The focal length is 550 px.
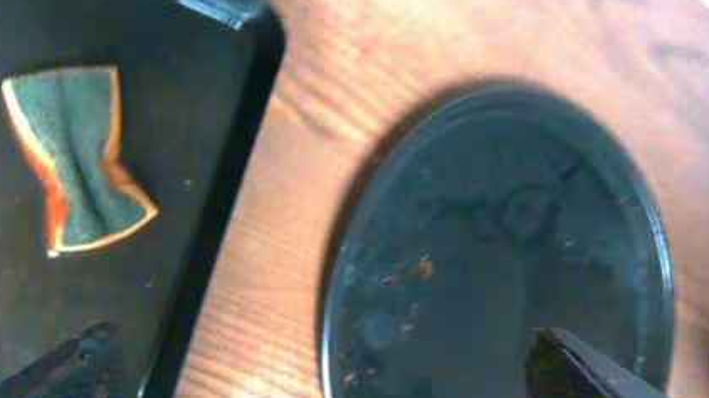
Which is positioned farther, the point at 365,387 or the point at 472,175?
the point at 472,175

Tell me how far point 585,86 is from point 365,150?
244 millimetres

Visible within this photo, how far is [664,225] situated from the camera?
21.86 inches

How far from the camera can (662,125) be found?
55.9 cm

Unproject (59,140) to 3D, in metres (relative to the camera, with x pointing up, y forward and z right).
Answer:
(0.029, 0.261, -0.146)

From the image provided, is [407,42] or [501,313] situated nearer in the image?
[407,42]

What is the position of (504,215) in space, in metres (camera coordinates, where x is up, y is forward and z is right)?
(-0.013, 0.444, 0.119)

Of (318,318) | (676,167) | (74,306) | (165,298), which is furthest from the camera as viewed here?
(676,167)

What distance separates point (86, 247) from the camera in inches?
10.72

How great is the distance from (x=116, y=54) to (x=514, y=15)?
325mm

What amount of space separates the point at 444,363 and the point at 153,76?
0.283 m

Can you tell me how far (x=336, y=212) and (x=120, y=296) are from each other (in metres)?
0.146

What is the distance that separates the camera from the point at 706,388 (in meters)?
0.580

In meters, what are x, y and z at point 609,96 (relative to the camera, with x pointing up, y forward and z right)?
(0.097, 0.519, 0.239)

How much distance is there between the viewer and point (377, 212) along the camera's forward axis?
0.384 m

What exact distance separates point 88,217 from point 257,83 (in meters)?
0.125

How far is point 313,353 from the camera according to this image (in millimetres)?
364

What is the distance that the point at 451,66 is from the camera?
16.76 inches

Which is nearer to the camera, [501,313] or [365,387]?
[365,387]

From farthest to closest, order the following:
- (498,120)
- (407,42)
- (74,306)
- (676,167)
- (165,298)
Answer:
(676,167), (498,120), (407,42), (165,298), (74,306)

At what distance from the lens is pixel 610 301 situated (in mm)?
506

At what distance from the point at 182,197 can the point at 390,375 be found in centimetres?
18.9

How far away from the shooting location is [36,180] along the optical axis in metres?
0.280
